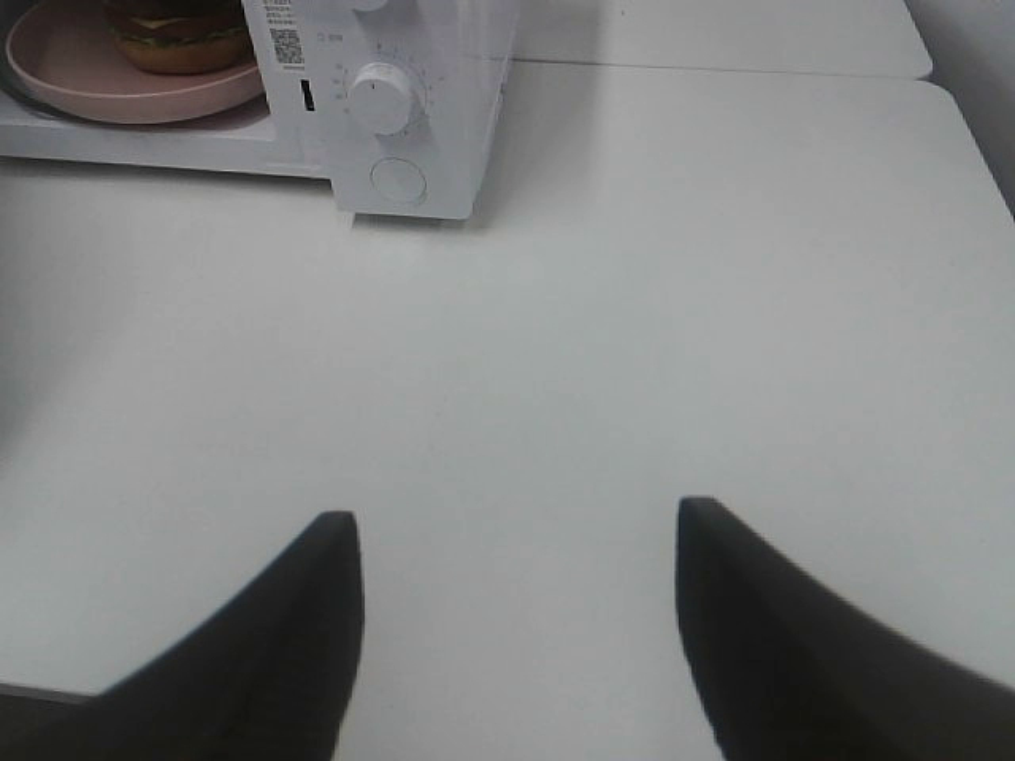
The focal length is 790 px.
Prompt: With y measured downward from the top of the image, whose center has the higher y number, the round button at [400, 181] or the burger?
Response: the round button

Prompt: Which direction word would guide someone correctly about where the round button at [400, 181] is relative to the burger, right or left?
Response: right

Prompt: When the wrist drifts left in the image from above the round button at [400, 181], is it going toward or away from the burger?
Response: toward

